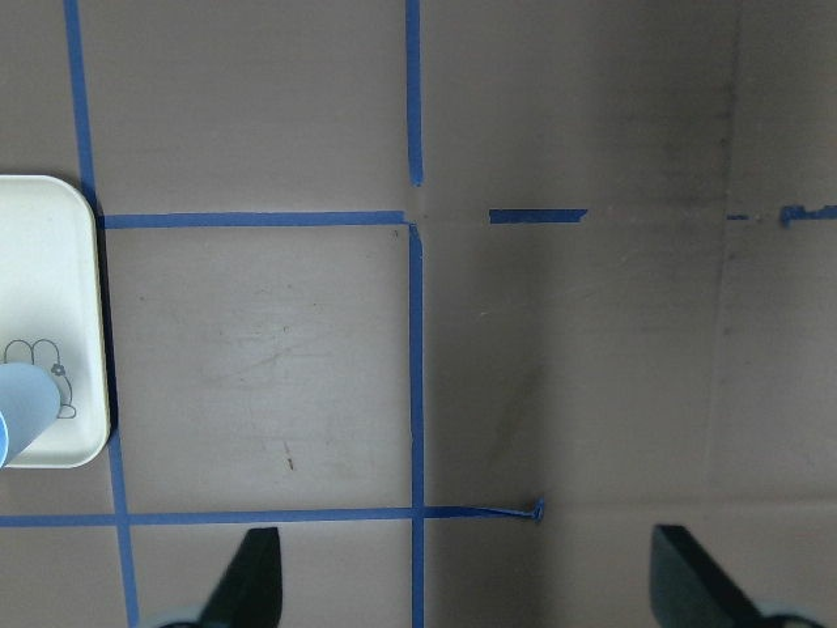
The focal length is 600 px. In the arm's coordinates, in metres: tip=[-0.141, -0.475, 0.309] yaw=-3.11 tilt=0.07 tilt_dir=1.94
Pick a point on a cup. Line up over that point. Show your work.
Cup: at (30, 398)
Going straight down, the gripper lands at: (428, 320)
Gap right in the picture ≈ -0.285 m
Gap up in the picture ≈ -0.046 m
Picture right, in the arm's axes = (cos(yaw), sin(yaw)) = (cos(-3.11), sin(-3.11)) = (-1.000, -0.032)
Picture up, in the arm's axes = (-sin(yaw), cos(yaw)) = (0.032, -1.000)
Move = gap right × picture right + gap up × picture up = -0.285 × (-1.000, -0.032) + (-0.046) × (0.032, -1.000) = (0.284, 0.055) m
New position = tip + move = (-0.141, -0.475) + (0.284, 0.055) = (0.143, -0.420) m
Distance to move = √(0.284² + 0.055²) = 0.289 m
Lined up already (within 0.02 m)? 0.289 ≥ 0.02, so no
